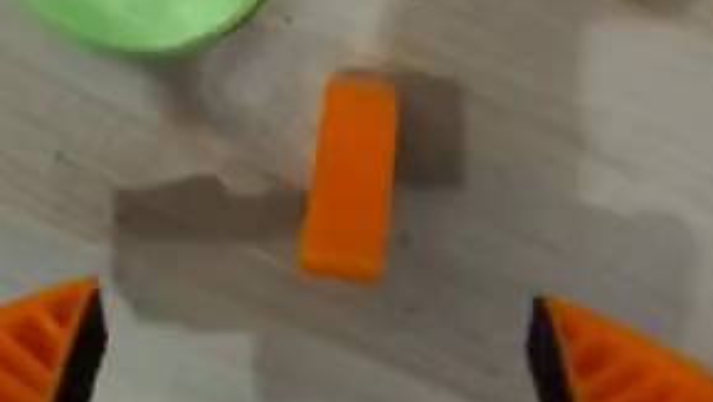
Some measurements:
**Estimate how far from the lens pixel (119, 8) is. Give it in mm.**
262 millimeters

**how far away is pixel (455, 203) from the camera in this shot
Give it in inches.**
11.7 inches

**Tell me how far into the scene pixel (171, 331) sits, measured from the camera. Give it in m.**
0.304 meters

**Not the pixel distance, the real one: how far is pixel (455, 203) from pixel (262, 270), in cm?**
6.7 centimeters

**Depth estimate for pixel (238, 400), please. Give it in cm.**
31.0 centimeters

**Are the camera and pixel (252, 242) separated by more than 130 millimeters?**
yep

